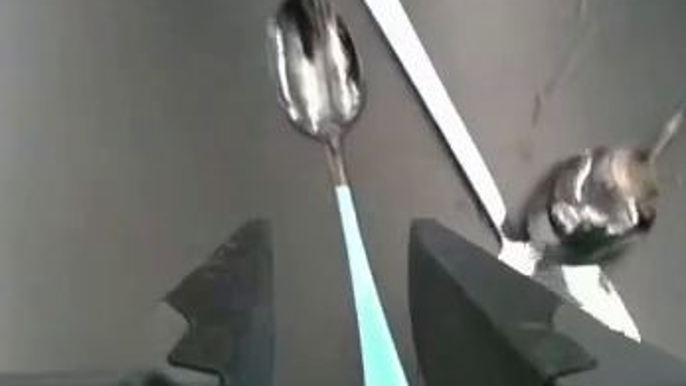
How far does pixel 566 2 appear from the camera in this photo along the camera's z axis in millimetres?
246

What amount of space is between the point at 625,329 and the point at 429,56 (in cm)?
11.3

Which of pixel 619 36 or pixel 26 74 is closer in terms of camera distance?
pixel 619 36

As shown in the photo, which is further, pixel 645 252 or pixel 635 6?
pixel 635 6

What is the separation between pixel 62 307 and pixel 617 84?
218 millimetres

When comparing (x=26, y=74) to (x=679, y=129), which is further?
(x=26, y=74)

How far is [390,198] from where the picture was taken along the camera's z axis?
9.19 inches

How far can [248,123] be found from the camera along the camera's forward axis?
0.816 ft

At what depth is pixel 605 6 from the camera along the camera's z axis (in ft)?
0.799

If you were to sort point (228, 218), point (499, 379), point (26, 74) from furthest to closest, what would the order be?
1. point (26, 74)
2. point (228, 218)
3. point (499, 379)

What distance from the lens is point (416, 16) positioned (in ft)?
0.827

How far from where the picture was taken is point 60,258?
0.796ft

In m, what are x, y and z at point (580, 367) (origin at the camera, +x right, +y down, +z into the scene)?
(0.022, 0.017, 0.065)

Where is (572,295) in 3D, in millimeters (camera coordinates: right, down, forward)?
(70, 31, 209)

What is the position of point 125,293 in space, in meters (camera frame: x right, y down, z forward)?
(-0.081, 0.037, 0.236)

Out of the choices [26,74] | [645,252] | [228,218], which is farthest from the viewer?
[26,74]

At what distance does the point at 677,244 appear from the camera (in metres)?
0.218

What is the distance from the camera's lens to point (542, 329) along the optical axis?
73 millimetres

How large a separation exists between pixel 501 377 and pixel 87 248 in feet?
0.668

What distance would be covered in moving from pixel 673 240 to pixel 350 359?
11.0 cm

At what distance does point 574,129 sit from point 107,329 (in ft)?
0.595

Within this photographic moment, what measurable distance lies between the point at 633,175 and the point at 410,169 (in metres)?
0.072

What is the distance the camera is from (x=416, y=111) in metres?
0.241
